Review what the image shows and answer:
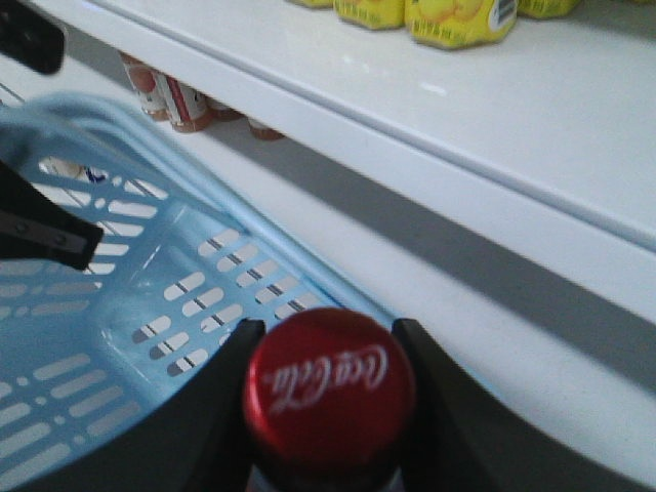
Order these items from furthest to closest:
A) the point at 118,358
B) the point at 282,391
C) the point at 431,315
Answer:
1. the point at 431,315
2. the point at 118,358
3. the point at 282,391

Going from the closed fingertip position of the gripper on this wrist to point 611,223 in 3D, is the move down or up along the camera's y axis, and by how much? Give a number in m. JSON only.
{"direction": "up", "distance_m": 0.033}

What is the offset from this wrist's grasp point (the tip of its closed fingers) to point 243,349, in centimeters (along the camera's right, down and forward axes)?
(-1.7, -0.7, -2.1)

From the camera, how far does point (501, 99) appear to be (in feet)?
0.96

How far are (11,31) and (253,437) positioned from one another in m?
0.20

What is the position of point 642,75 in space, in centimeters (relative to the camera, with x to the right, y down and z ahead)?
(18.7, -9.3, 30.6)

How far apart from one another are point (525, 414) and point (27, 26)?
18.07 inches

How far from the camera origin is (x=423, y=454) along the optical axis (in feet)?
0.22

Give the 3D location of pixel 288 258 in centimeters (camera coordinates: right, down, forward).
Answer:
(-1.5, 1.1, 18.5)

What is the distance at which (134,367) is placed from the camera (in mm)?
374

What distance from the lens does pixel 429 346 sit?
0.337 feet

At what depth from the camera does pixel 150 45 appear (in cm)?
39.9

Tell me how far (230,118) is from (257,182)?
6.06 inches

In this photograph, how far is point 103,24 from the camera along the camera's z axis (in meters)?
0.44

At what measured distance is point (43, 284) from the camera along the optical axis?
34.2 centimetres

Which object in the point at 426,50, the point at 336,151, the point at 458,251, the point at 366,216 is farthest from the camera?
the point at 366,216

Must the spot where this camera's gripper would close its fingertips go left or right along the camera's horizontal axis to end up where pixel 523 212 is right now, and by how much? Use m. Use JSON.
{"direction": "right", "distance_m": 0.090}

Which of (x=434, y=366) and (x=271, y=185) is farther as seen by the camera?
(x=271, y=185)

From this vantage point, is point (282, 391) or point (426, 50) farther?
point (426, 50)

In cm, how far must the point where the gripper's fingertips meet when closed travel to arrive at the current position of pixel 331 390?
4.1

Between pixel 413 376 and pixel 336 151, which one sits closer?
pixel 413 376

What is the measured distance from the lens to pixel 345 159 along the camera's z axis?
299mm

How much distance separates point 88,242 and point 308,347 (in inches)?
8.05

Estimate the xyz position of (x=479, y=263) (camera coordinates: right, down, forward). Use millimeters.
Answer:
(172, 39, 585)

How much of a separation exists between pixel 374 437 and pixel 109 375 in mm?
343

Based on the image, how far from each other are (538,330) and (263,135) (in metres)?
0.45

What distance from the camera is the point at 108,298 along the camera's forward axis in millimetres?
387
